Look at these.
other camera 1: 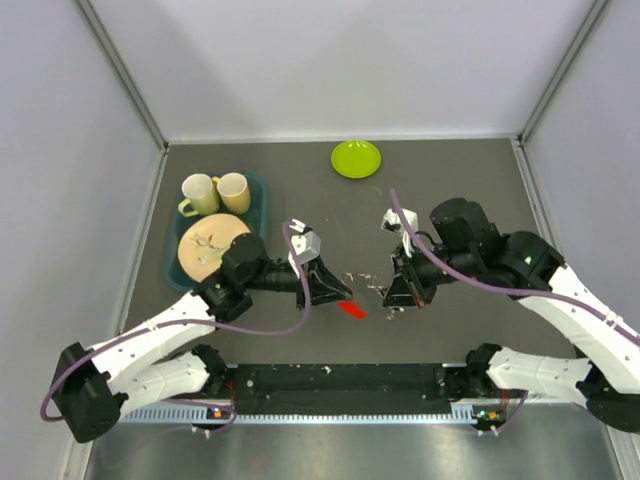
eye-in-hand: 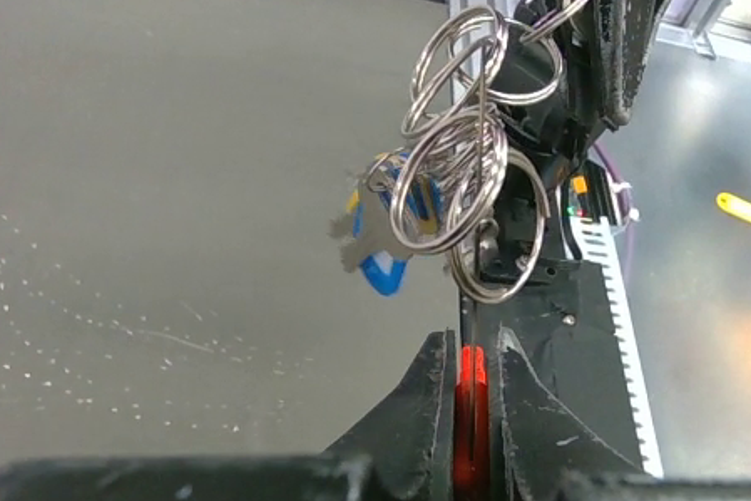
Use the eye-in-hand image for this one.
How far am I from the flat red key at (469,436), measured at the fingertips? The flat red key at (469,436) is 5.7 centimetres away.
